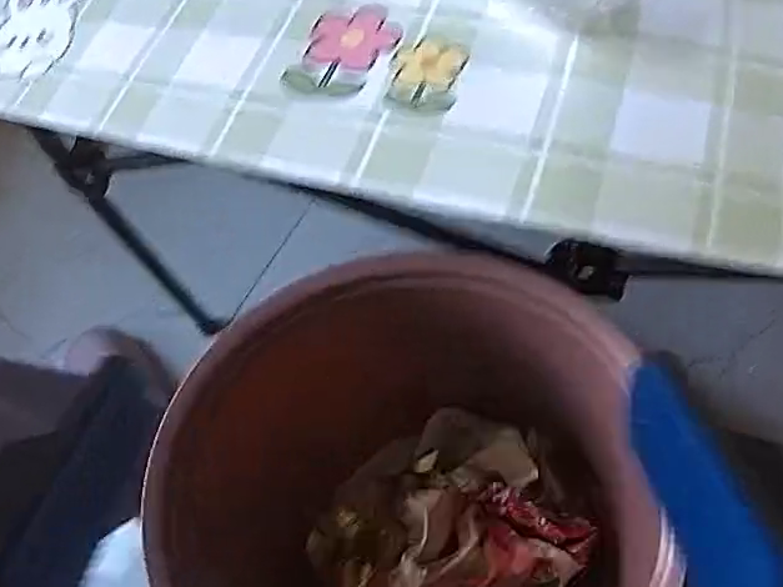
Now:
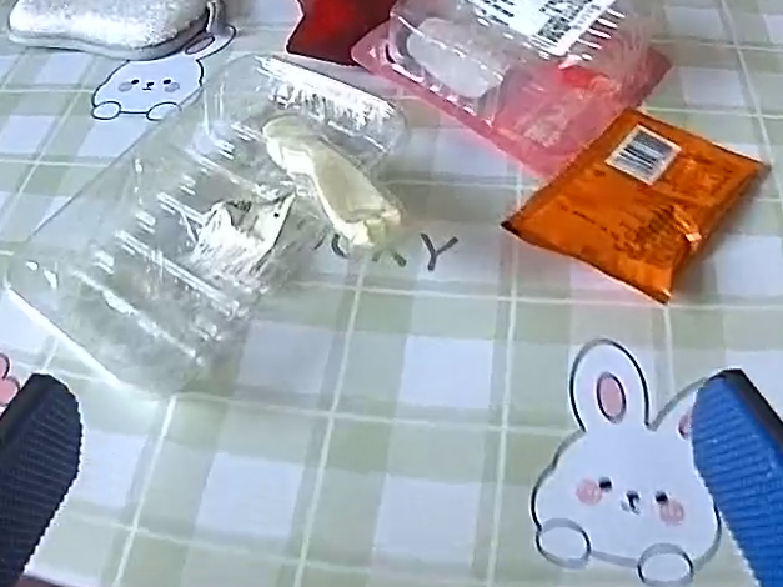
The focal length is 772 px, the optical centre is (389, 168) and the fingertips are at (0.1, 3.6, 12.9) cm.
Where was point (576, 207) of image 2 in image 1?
out of view
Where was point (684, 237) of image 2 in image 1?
out of view
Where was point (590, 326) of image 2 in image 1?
out of view
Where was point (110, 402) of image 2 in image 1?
[505, 45]
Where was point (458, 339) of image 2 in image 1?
out of view
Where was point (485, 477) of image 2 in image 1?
out of view
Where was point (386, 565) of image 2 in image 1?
out of view
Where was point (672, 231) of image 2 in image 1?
out of view
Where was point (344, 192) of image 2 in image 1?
out of view
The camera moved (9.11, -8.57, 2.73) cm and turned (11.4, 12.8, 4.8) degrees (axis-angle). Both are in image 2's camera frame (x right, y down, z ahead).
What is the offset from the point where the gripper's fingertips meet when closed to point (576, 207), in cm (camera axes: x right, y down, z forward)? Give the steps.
In image 1: out of view, so can't triangulate
Depth by eye ≈ 33.3 cm
Right of the camera = (x - centre x) · depth / focal length = (576 - 389) · 33.3 / 772 = 8.1 cm
Down from the camera = (y - centre y) · depth / focal length = (207 - 168) · 33.3 / 772 = 1.7 cm
From the fingertips = (right, down, depth) - fingertips = (8.1, 1.7, 33.3) - (0.1, 3.6, 12.9) = (8.0, -1.9, 20.4) cm
Between the fingers? no
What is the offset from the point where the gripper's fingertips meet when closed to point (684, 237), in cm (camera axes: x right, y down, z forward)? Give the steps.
In image 1: out of view, so can't triangulate
Depth by eye ≈ 31.8 cm
Right of the camera ≈ 12.9 cm
Down from the camera ≈ 3.0 cm
From the fingertips = (right, down, depth) - fingertips = (12.9, 3.0, 31.8) - (0.1, 3.6, 12.9) = (12.8, -0.6, 18.9) cm
Between the fingers? no
